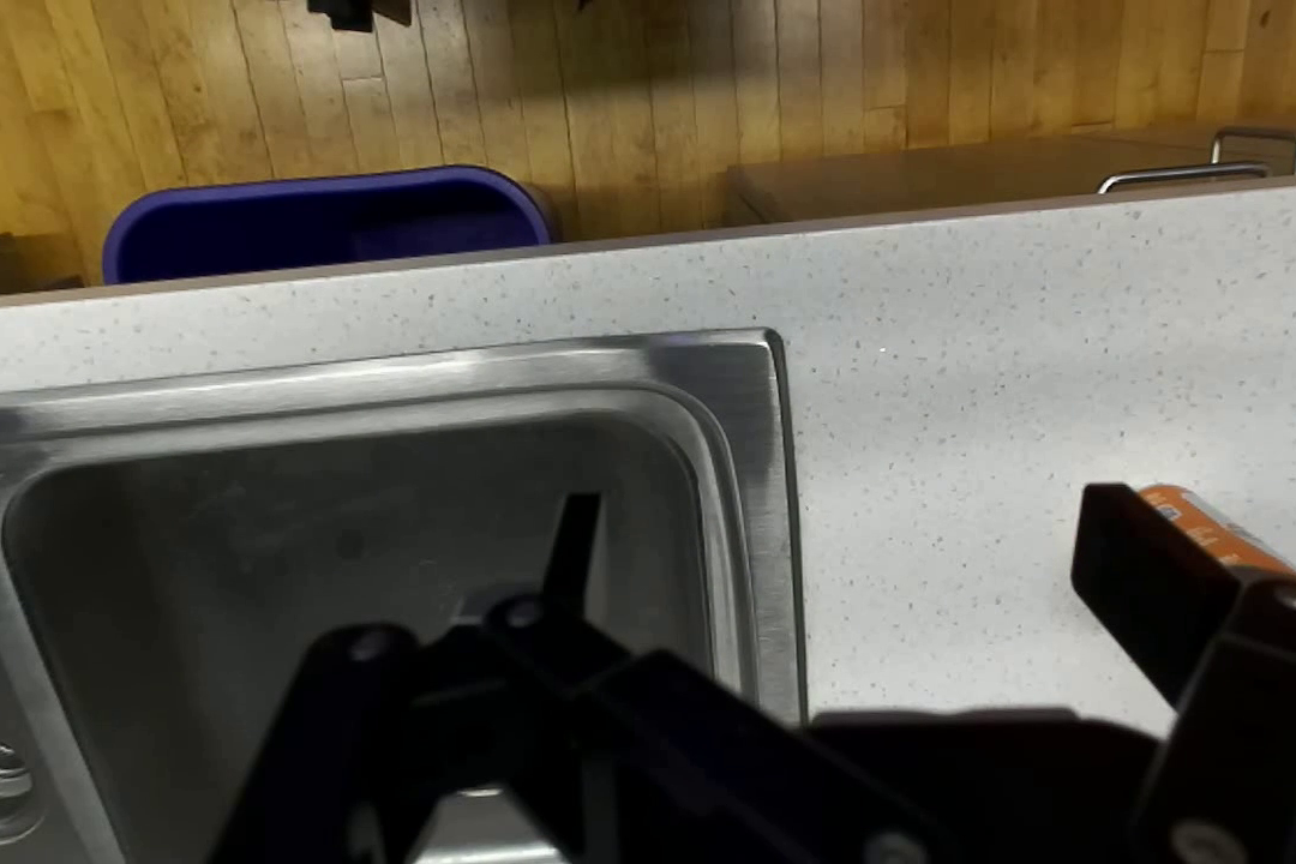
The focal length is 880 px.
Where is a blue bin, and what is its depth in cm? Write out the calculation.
Position in the image: (477, 181)
Edge pixels: (104, 240), (535, 201)
Span in the image = √((535 − 104)² + (240 − 201)²) = 433 px
True span ≈ 38.2 cm
Distance = focal length × true span ÷ span in the image = 880 × 38.2 ÷ 433 = 77.6 cm
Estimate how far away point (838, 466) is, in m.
0.454
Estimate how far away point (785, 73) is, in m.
1.287
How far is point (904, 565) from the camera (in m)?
0.475
